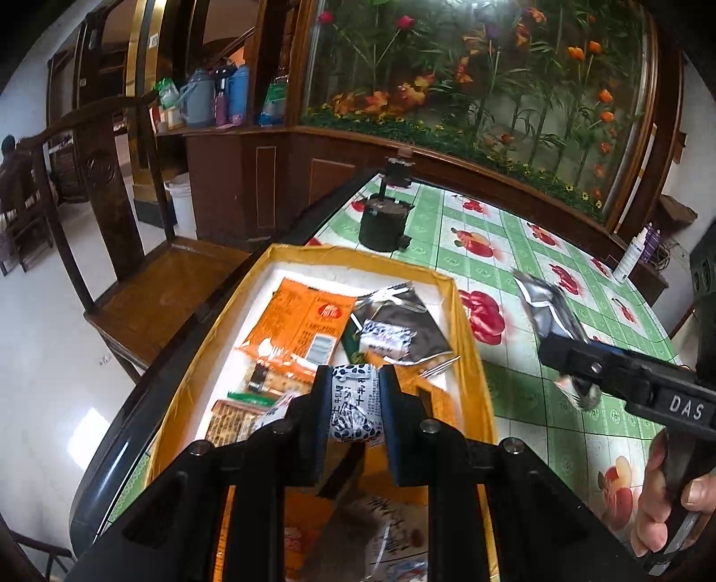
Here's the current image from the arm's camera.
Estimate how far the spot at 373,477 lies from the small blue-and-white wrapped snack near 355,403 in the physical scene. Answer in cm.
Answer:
Roughly 4.7 cm in a straight line.
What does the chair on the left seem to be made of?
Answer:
It seems to be made of dark brown wood.
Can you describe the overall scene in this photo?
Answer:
A gripper holds a small wrapped item over an open box of packaged goods on a table with a fruit-patterned cover. A hand holds another gripper device on the right, with a silvery packet near its jaws. A wooden chair, a cabinet holding jugs and a large floral panel are in the background.
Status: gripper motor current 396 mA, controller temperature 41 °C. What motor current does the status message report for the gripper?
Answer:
396 mA
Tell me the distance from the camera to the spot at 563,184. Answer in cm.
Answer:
The depth is 103.9 cm.
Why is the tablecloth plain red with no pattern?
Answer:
It isn't plain red; it has a green and white checked design with fruit pictures.
